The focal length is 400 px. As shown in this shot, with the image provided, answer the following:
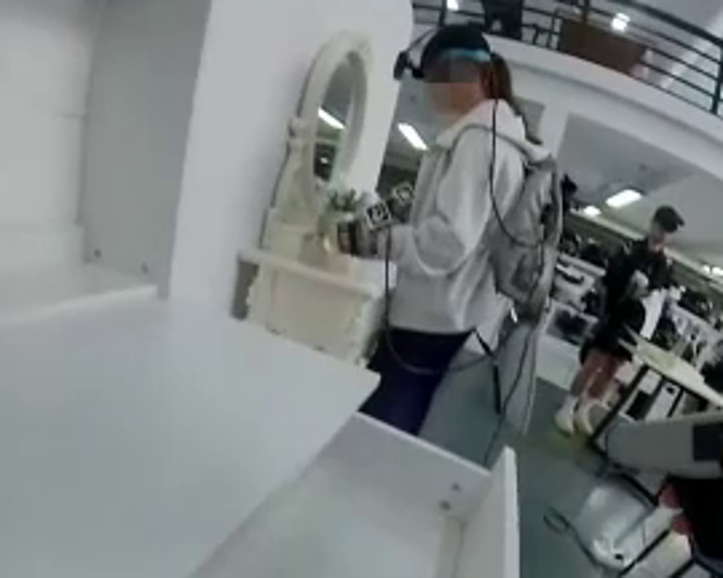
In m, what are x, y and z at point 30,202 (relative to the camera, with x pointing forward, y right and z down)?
(0.556, -0.529, -0.182)

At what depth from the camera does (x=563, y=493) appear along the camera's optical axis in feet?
6.99

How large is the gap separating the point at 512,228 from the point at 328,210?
0.76 m

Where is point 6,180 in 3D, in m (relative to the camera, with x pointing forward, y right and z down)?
(0.505, -0.531, -0.211)

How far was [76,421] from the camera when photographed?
0.26 metres

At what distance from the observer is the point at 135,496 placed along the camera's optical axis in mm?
209

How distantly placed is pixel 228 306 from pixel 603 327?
292.8cm

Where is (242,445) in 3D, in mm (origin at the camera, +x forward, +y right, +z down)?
(304, -96, 126)

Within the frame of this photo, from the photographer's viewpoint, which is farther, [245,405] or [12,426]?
[245,405]

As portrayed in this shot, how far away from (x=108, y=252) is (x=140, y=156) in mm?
181

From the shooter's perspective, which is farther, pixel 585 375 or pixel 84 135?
pixel 585 375

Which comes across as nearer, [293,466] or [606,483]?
[293,466]

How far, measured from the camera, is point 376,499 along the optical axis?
1.539 ft

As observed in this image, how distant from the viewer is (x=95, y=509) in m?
0.18

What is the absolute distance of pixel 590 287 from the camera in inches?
168.40

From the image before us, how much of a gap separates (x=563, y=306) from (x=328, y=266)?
3.76m

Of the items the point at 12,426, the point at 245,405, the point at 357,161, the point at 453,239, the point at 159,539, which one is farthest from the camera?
the point at 357,161

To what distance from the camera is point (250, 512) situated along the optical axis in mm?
230

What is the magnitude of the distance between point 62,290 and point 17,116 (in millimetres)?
300

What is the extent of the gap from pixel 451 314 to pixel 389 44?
152.1 centimetres

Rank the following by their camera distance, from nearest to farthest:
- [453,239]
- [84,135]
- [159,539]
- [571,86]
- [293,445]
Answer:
1. [159,539]
2. [293,445]
3. [84,135]
4. [453,239]
5. [571,86]

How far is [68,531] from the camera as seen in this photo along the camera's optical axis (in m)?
0.16

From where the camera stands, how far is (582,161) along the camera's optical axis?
4350 millimetres
